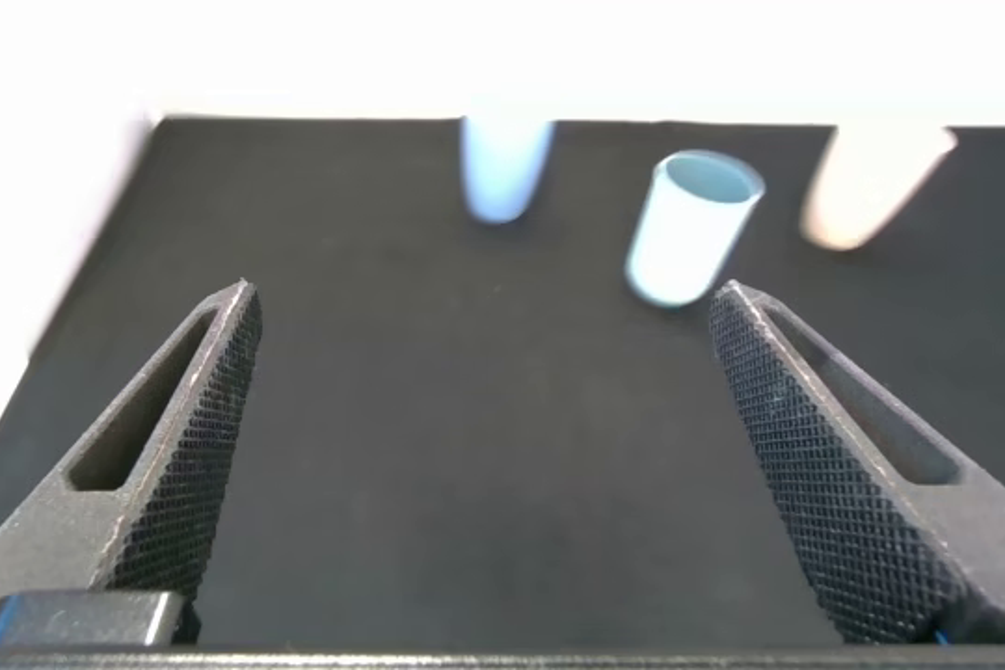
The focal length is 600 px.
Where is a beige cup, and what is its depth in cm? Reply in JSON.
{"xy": [868, 187], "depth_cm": 48.5}
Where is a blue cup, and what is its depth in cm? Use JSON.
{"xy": [505, 166], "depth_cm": 50.1}
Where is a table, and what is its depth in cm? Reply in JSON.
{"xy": [402, 410], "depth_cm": 39.4}
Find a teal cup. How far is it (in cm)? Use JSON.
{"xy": [687, 222], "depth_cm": 41.5}
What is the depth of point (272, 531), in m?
0.330
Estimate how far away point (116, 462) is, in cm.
8.5
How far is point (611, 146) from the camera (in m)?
0.667
